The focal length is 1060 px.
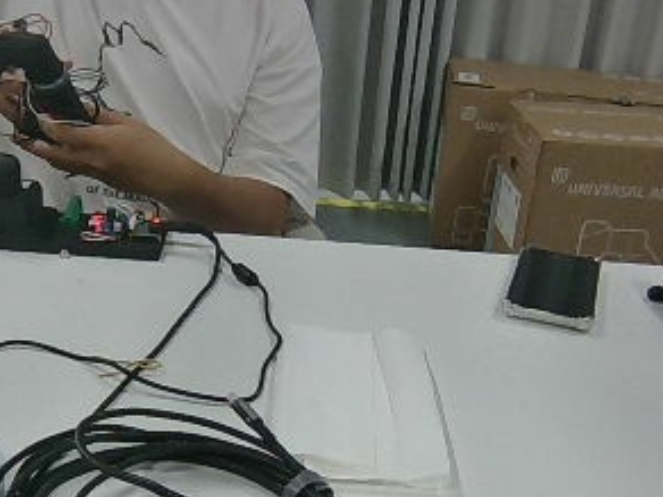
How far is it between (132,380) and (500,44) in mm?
2718

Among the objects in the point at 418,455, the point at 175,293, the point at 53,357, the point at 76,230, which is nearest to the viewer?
the point at 418,455

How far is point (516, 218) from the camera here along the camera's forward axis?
2688mm

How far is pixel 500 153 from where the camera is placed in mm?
2937

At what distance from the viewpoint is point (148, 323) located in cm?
88.0

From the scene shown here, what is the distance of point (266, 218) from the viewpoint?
53.95 inches

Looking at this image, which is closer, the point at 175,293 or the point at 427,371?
the point at 427,371

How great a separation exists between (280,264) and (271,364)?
8.49 inches

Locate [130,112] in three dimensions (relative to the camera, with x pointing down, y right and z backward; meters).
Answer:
(-0.173, -0.257, -1.363)

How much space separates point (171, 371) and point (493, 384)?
25.3 centimetres

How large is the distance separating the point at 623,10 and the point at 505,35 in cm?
35.4

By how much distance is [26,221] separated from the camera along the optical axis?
1007 mm

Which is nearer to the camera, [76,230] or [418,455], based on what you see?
[418,455]

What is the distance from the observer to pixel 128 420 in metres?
0.735

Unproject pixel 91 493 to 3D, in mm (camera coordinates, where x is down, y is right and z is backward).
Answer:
(152, -149, -639)

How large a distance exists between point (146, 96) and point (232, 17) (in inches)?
6.16

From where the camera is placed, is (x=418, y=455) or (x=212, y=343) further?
(x=212, y=343)

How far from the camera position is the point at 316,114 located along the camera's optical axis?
1.494 metres

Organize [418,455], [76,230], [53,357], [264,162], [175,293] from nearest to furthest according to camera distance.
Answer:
[418,455]
[53,357]
[175,293]
[76,230]
[264,162]

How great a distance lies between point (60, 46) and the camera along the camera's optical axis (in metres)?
1.348

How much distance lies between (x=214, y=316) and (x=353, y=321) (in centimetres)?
12.0

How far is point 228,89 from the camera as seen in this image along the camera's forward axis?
1.402 m

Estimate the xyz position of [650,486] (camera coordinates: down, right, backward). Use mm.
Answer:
(163, 218, -720)
